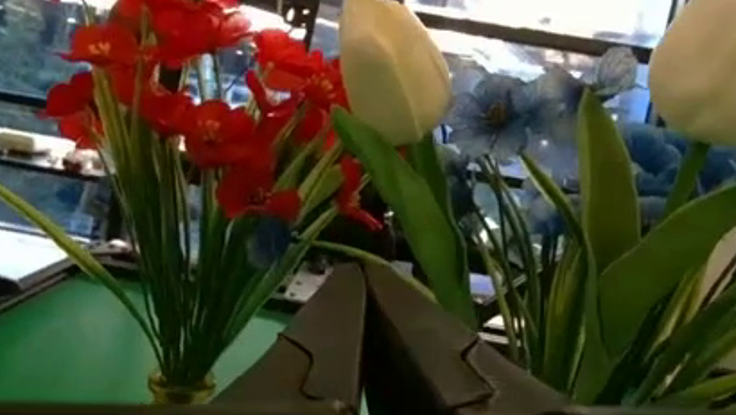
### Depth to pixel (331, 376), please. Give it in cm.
About 6.4 centimetres

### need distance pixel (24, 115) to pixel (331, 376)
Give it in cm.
About 420.3 centimetres

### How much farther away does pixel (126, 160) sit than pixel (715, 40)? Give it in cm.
About 11.6 centimetres

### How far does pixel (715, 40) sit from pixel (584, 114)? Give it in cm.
About 6.0 centimetres

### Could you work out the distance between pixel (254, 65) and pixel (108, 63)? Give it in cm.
About 6.3 centimetres

